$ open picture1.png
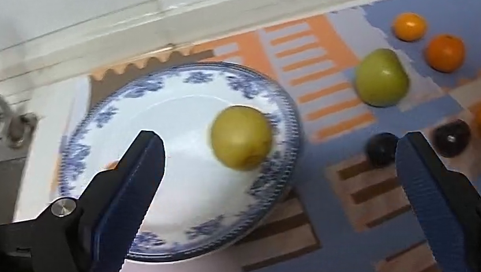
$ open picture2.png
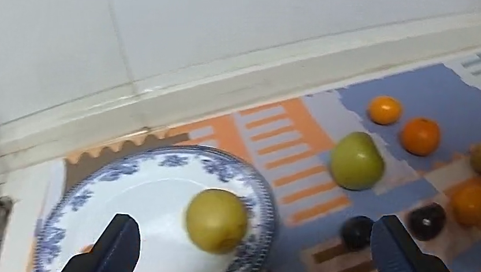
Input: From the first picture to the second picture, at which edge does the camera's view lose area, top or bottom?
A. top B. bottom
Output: B. bottom
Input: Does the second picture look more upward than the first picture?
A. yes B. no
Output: A. yes
